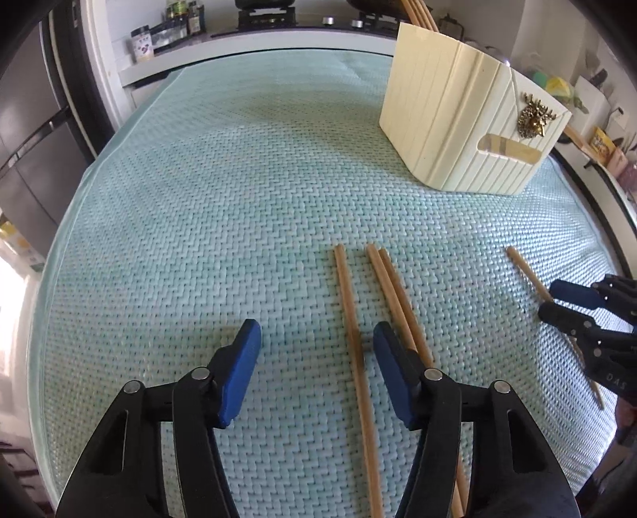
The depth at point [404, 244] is 15.7 centimetres.
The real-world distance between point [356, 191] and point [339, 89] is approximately 22.7 centimetres.
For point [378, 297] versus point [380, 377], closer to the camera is point [380, 377].
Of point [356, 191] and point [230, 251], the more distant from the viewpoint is point [356, 191].
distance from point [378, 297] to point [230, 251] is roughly 9.3 centimetres
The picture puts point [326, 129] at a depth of 22.1 centimetres.
